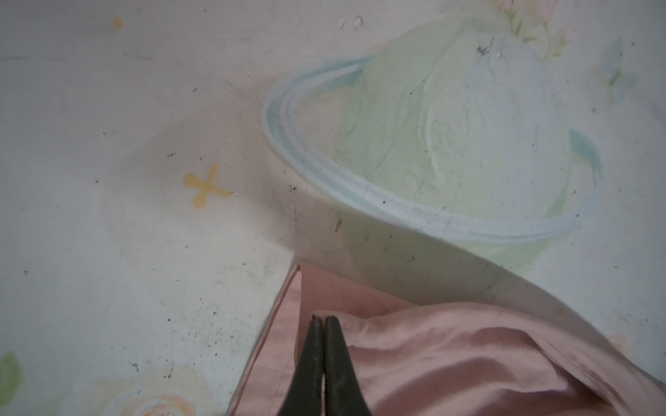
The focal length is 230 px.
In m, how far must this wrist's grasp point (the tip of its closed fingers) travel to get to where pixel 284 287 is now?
0.055

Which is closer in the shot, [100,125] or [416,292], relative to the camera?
[100,125]

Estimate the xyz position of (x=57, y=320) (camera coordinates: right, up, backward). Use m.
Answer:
(-0.137, -0.058, -0.120)

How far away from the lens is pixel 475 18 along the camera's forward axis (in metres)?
0.156

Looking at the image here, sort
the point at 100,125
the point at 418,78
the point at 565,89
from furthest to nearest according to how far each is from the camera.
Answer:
the point at 565,89
the point at 418,78
the point at 100,125

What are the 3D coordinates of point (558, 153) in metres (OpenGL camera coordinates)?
(0.184, 0.035, -0.184)

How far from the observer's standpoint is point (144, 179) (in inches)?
4.80

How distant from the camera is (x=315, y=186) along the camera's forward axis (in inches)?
5.60

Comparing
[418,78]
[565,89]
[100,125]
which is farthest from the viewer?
[565,89]

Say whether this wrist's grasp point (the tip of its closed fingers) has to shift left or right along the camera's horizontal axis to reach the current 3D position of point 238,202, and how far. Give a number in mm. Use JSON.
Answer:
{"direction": "left", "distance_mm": 48}

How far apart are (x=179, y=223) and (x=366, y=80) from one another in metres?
0.132

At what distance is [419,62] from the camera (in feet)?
0.490

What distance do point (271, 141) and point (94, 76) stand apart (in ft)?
0.285

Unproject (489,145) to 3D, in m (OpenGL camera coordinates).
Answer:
(0.119, 0.037, -0.168)

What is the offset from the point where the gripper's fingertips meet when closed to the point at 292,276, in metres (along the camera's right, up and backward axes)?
(-0.019, 0.007, -0.050)

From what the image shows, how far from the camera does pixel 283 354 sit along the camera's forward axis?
0.147 metres

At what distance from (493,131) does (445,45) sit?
0.219ft

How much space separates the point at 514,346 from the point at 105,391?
27.1 cm

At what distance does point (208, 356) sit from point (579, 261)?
298 millimetres

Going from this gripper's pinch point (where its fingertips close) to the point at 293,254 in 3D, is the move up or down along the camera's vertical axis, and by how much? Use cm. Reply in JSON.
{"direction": "up", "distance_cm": 2.0}

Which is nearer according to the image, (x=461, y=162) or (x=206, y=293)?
(x=206, y=293)

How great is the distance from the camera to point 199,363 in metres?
0.137

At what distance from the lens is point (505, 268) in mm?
183

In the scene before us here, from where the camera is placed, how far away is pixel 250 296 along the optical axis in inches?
5.52

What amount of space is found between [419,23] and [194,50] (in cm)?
13.3

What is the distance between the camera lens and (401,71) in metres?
0.147

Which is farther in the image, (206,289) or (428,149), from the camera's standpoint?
(428,149)
